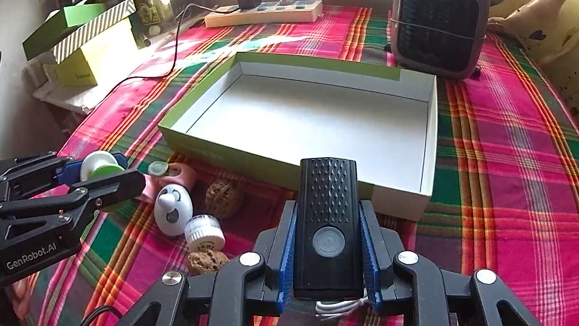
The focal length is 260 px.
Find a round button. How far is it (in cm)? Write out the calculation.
Pixel: (328, 240)
Edges: (317, 253), (340, 230)
Apparent span = sqrt((340 - 317)^2 + (253 - 230)^2) = 33 px
True span: about 1.3 cm
Depth = focal length * true span / apparent span = 260 * 1.3 / 33 = 10.2 cm
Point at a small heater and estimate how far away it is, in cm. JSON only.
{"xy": [441, 8], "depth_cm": 24.6}
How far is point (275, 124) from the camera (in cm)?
25.5
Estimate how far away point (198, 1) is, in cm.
60.2
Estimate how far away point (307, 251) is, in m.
0.096
